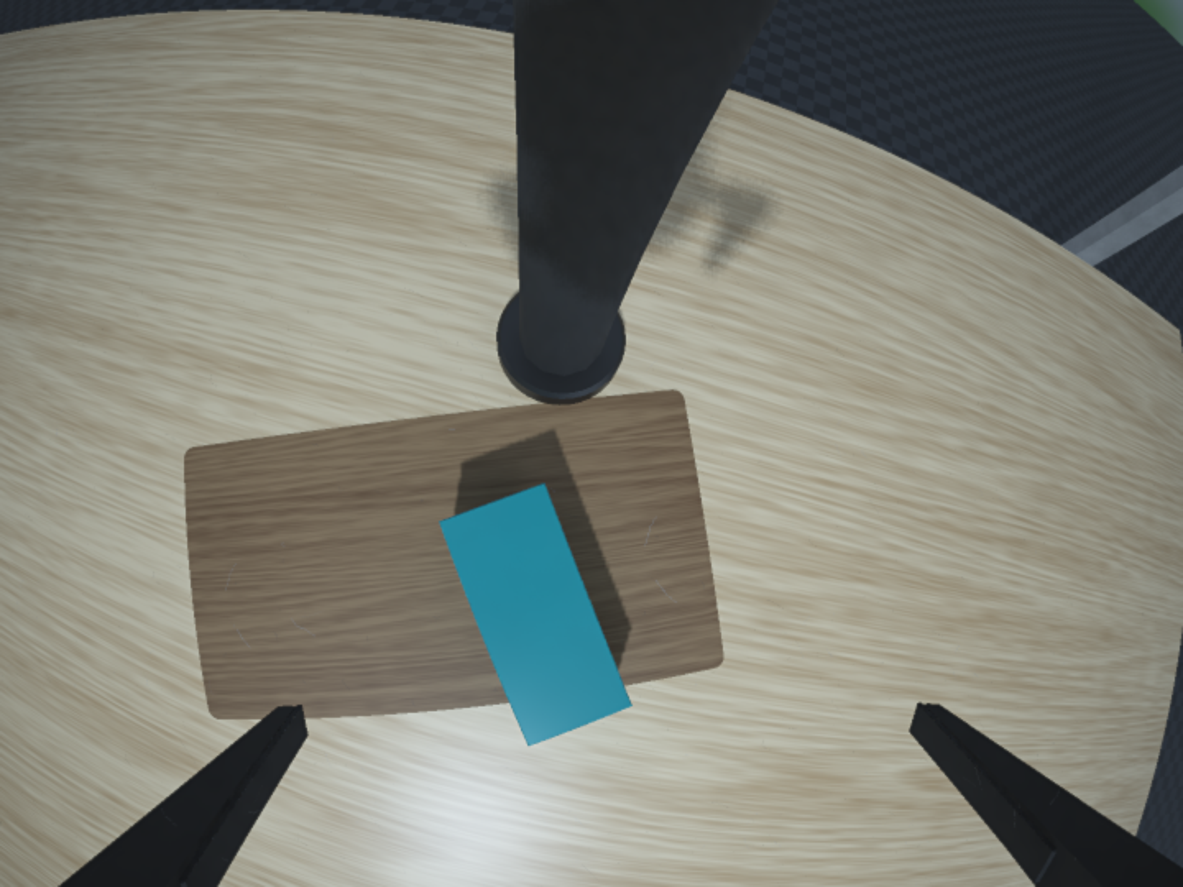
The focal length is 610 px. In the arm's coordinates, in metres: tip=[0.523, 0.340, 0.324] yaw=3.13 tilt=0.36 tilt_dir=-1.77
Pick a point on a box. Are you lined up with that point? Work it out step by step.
Box: at (534, 615)
Going straight down, the gripper lands at: (548, 611)
Error right in the picture ≈ -0.007 m
Error up in the picture ≈ -0.002 m
Picture right, in the arm's axes = (cos(yaw), sin(yaw)) = (cos(3.13), sin(3.13)) = (-1.000, 0.012)
Picture up, in the arm's axes = (-sin(yaw), cos(yaw)) = (-0.012, -1.000)
Move = error right * picture right + error up * picture up = -0.007 * (-1.000, 0.012) + (-0.002) * (-0.012, -1.000) = (0.007, 0.002) m
Goal = tip + move = (0.523, 0.340) + (0.007, 0.002) = (0.530, 0.342) m
Length of the move = sqrt(0.007^2 + 0.002^2) = 0.007 m
Lined up (within 0.02 m)? 0.007 < 0.02, so yes
